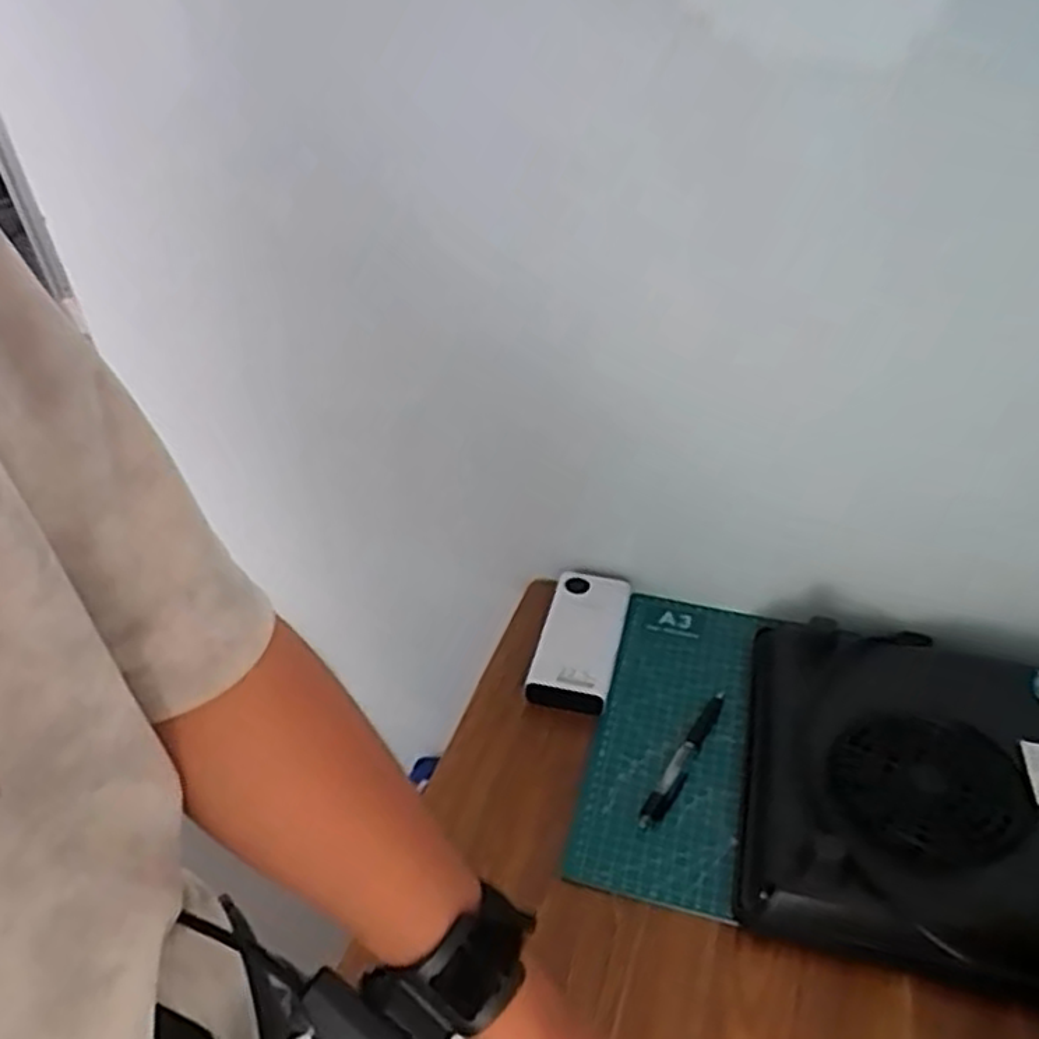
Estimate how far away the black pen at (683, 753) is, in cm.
67.2
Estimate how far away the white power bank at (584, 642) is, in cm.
76.2
